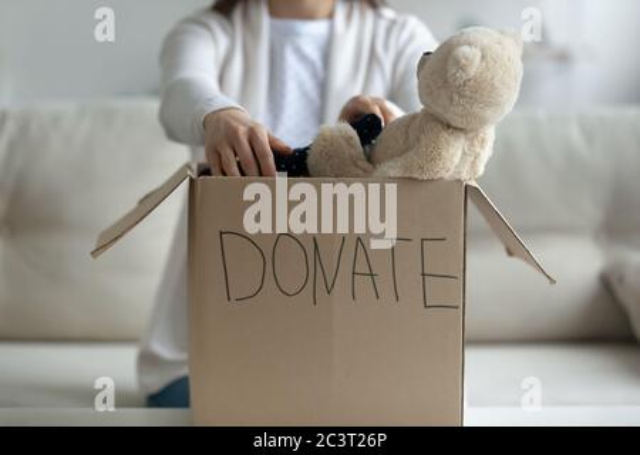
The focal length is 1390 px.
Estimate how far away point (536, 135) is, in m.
3.062
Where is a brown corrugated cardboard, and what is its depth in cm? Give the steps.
Position in the image: (327, 307)
Edges: (97, 252), (549, 277)
Span in the image = sqrt((549 - 97)**2 + (277 - 252)**2) = 453 px
Physical span ~ 51.4 cm
Distance = focal length * physical span / span in the image = 1390 * 51.4 / 453 = 157.7 cm
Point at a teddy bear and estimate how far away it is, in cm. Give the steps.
Position in the image: (441, 118)
Edges: (313, 175), (521, 59)
Span in the image = sqrt((521 - 313)**2 + (175 - 59)**2) = 238 px
Physical span ~ 27.1 cm
Distance = focal length * physical span / span in the image = 1390 * 27.1 / 238 = 158.3 cm
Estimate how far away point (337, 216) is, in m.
1.565
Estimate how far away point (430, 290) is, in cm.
157.4
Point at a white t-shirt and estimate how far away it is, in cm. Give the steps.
Position in the image: (297, 78)
Edges: (293, 147), (302, 20)
Span in the image = sqrt((302 - 293)**2 + (147 - 20)**2) = 127 px
Physical span ~ 21.2 cm
Distance = focal length * physical span / span in the image = 1390 * 21.2 / 127 = 232.0 cm
